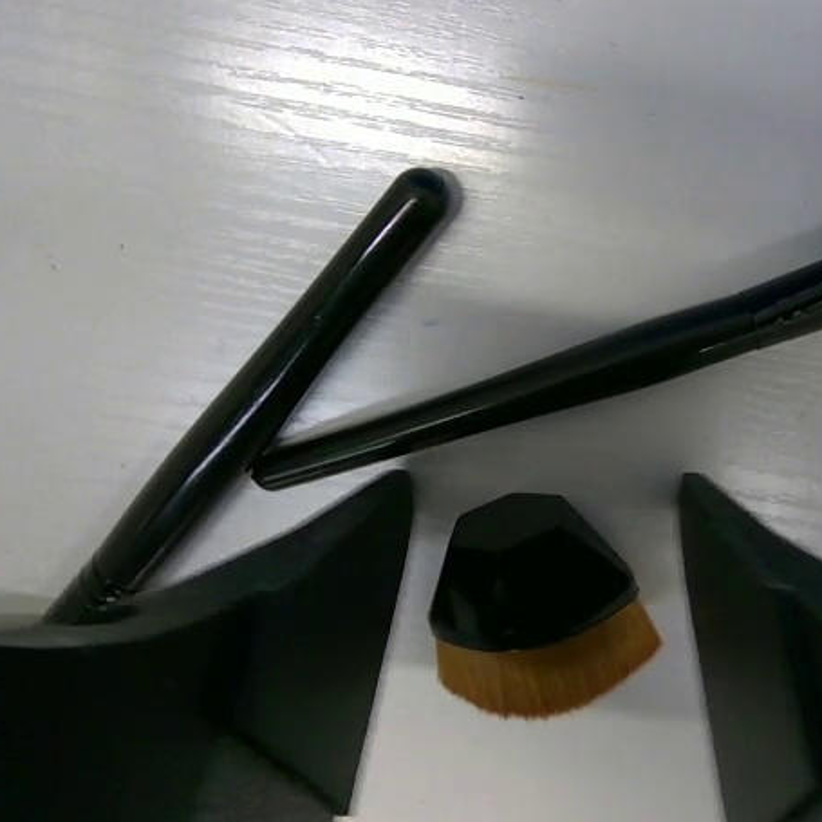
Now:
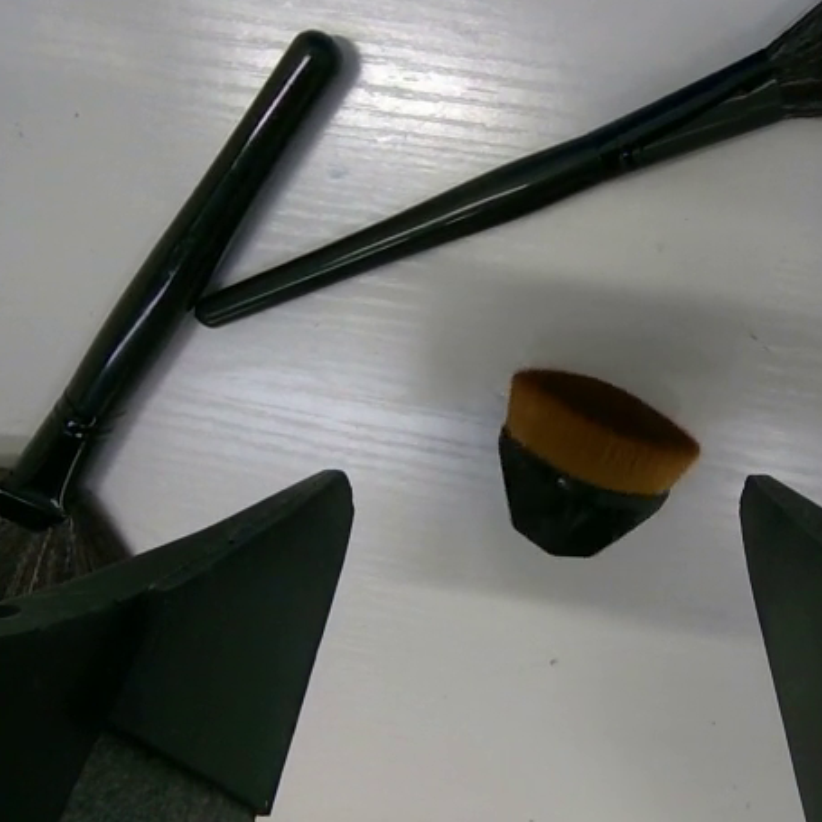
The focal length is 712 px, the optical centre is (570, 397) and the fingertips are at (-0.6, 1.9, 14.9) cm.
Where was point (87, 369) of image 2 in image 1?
[124, 530]
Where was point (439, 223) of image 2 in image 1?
[552, 386]
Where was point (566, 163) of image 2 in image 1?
[711, 326]
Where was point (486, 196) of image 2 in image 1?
[613, 357]
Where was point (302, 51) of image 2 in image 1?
[406, 192]
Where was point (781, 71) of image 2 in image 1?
out of view
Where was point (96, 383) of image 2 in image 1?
[130, 549]
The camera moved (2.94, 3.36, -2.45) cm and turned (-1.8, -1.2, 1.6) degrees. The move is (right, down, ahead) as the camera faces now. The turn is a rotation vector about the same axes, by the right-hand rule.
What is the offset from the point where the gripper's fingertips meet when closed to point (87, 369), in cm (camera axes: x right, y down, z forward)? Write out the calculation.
Same point in image 1: (124, 530)
Lens distortion: small
Without the rotation = (124, 530) rotated by (1.8, 1.2, -1.6) degrees = (150, 517)
Disparity in y = 517 − 369 = 148 px
Pixels from centre = 517 − 397 = 120 px
Depth = (focal length × move down − pixels from centre × move ahead) ÷ disparity = (712 × 3.36 − 120 × (-2.45)) ÷ 148 = (2392.32 − (-294)) ÷ 148 = 2686.32 ÷ 148 = 18.2 cm
Right of the camera ≈ -12.6 cm
Down from the camera ≈ -0.7 cm
From the fingertips = (right, down, depth) − fingertips = (-12.6, -0.7, 18.2) − (-0.6, 1.9, 14.9) = (-12.0, -2.6, 3.3) cm
Between the fingers? no
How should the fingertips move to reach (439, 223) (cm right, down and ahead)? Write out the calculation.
Same point in image 1: (552, 386)
Lens distortion: small
Without the rotation = (552, 386) rotated by (1.8, 1.2, -1.6) degrees = (566, 364)
Disparity in y = 364 − 223 = 141 px
Pixels from centre = 364 − 397 = -33 px
Depth = (focal length × move down − pixels from centre × move ahead) ÷ disparity = (712 × 3.36 − (-33) × (-2.45)) ÷ 141 = (2392.32 − 80.85) ÷ 141 = 2311.47 ÷ 141 = 16.4 cm
Right of the camera = (x − centre x) × depth ÷ focal length = (439 − 570) × 16.4 ÷ 712 = -3.0 cm
Down from the camera = (y − centre y) × depth ÷ focal length = (223 − 397) × 16.4 ÷ 712 = -4.0 cm
From the fingertips = (right, down, depth) − fingertips = (-3.0, -4.0, 16.4) − (-0.6, 1.9, 14.9) = (-2.4, -5.9, 1.5) cm
Between the fingers? no
